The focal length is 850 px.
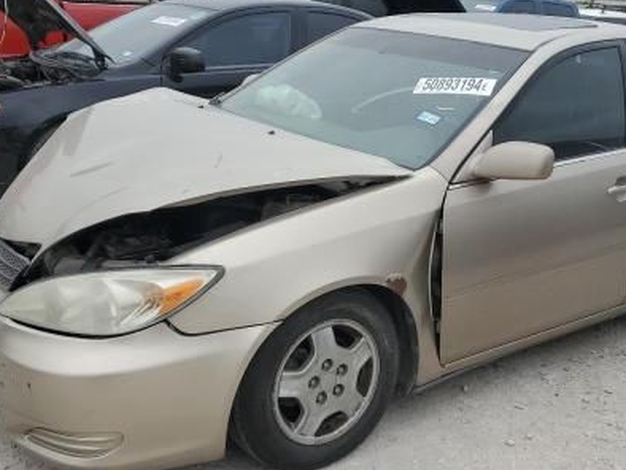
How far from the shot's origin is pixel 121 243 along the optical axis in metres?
3.01

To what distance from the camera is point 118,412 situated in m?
2.50

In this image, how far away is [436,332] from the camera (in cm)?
313

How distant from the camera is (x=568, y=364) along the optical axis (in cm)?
392

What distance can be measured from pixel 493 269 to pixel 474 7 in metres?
11.5

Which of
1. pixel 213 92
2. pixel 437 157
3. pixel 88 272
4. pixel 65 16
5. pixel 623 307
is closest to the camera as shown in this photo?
pixel 88 272

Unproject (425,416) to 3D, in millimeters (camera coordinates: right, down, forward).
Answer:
(454, 738, 3394)

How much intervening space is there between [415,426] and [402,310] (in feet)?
1.83

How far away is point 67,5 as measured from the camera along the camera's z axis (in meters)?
8.44

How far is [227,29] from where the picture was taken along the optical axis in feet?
20.6

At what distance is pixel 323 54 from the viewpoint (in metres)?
4.11

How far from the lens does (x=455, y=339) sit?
10.4 feet

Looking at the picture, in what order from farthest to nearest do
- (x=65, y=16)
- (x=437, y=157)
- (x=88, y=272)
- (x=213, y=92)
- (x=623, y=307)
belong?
(x=213, y=92) > (x=65, y=16) > (x=623, y=307) > (x=437, y=157) > (x=88, y=272)

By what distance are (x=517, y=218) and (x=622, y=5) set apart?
3558 cm

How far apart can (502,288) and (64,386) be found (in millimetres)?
1655

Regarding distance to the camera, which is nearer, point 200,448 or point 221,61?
point 200,448

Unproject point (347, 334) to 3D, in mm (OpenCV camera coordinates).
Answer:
(120, 346, 2944)

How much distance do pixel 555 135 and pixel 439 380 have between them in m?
1.12

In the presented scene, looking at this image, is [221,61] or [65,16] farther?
[221,61]

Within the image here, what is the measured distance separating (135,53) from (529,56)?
3407mm

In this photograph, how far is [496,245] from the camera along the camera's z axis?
3179 mm

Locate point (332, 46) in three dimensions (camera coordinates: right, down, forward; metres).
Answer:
(0.10, -0.91, 4.15)

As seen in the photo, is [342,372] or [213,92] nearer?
[342,372]
